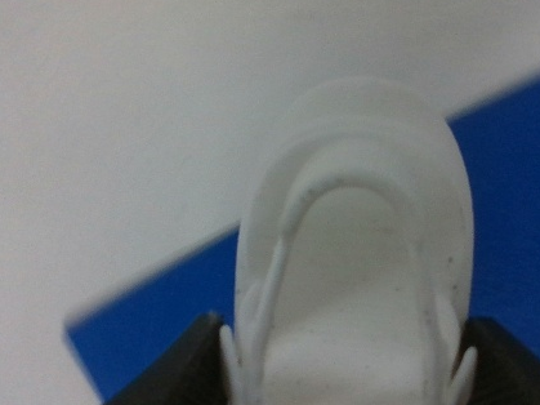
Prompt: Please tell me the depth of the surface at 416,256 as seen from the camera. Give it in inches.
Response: approx. 4.7 in

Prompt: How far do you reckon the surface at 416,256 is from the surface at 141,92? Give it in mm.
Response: approx. 107 mm

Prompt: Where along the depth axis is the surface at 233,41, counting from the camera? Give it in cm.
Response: approx. 17.5 cm

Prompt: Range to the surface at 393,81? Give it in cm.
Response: approx. 16.4 cm

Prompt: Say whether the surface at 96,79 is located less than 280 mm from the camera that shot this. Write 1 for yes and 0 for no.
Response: 1

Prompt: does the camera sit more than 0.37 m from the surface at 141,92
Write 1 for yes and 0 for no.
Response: 0

